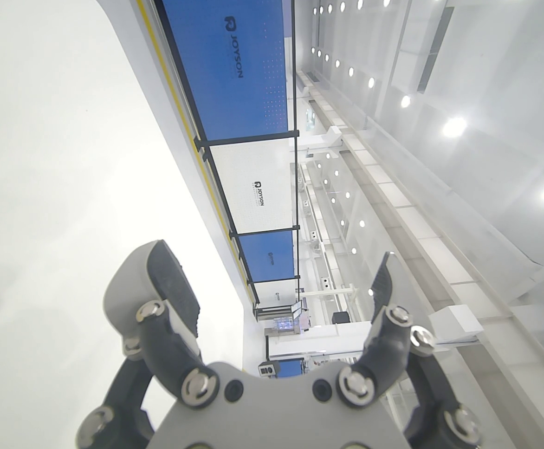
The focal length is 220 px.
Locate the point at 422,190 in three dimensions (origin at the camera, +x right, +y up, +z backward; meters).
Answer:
(2.997, 0.681, -4.160)

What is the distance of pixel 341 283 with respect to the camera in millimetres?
5625

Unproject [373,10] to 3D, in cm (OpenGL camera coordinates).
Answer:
(242.5, 509.3, -522.9)

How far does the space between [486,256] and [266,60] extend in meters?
3.94

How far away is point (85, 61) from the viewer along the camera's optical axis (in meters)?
0.27

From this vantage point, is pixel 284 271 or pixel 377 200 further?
pixel 377 200

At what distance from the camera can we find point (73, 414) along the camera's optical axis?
0.18 m

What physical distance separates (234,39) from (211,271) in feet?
6.72

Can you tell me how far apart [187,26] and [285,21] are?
776 mm

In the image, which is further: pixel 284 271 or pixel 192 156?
pixel 284 271

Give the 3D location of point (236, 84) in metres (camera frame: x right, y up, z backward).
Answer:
(-0.323, 1.257, -2.014)

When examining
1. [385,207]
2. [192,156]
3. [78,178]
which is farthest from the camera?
[385,207]

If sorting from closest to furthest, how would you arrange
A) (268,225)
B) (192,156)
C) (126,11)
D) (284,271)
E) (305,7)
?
1. (126,11)
2. (192,156)
3. (268,225)
4. (284,271)
5. (305,7)

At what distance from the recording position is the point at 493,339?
8.151 feet

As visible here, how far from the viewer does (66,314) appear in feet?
0.65

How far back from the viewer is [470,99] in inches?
125.99

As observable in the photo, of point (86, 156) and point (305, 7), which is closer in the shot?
point (86, 156)

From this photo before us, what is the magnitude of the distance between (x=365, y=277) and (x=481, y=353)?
2.64 metres

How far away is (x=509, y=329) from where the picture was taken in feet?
8.26

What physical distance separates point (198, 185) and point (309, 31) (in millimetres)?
8659

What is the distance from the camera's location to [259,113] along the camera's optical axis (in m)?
2.13

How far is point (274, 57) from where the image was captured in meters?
1.89

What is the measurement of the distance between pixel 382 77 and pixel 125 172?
21.292 feet
